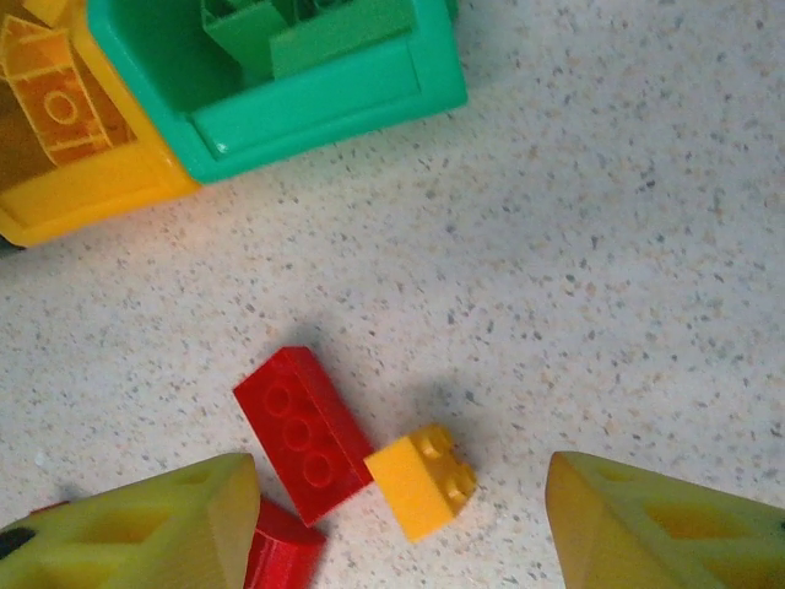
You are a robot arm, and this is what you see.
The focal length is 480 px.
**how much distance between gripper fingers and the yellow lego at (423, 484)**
7.3 cm

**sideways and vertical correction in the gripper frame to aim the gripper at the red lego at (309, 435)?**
Left: 3.5 cm, then down: 5.9 cm

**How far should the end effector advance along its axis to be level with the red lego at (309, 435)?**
7.8 cm

